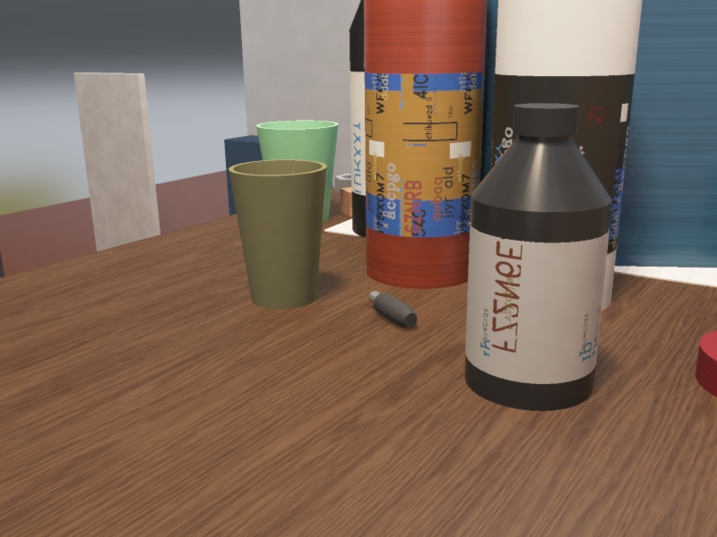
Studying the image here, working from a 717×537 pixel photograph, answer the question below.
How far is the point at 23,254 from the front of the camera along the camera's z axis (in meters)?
3.880

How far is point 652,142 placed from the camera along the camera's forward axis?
0.536 m

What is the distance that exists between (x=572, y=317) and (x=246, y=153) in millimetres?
2699

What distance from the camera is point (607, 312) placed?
1.555 ft

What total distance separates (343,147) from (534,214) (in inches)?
202.96

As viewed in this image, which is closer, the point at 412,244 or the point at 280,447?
the point at 280,447

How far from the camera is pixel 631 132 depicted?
53.5cm

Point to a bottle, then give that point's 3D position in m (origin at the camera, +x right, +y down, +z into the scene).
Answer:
(537,268), at (0.083, 0.000, 0.327)

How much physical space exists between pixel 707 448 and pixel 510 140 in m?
0.222

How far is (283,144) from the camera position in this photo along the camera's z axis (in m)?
0.680

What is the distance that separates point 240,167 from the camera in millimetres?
492

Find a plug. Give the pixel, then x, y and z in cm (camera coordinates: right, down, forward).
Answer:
(393, 309), at (2.3, 2.6, 45.2)

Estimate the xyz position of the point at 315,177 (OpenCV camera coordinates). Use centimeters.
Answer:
(-2.9, -6.0, 46.3)

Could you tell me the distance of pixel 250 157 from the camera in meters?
2.915

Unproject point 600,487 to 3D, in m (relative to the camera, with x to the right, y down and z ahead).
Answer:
(0.100, 0.090, 0.289)

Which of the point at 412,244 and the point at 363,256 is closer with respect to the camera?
the point at 412,244

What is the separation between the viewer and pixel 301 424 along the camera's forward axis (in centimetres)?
33.9

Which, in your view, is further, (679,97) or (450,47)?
(679,97)

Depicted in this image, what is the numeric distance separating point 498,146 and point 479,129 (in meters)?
0.051
